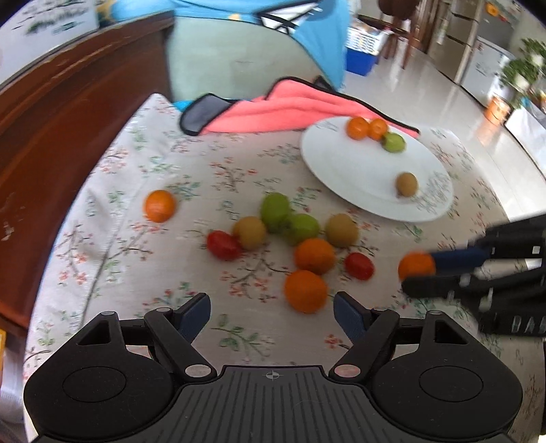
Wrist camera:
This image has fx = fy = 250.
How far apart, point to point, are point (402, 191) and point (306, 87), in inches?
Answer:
Estimated: 8.3 inches.
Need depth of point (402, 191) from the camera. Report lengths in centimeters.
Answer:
Approximately 25.6 centimeters.
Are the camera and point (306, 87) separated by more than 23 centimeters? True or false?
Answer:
true
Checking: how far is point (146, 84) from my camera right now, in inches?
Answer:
The camera is 12.1 inches from point (146, 84).
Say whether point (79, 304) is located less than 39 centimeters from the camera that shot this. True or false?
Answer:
true
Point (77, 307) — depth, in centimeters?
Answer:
Maybe 16.5 centimeters.
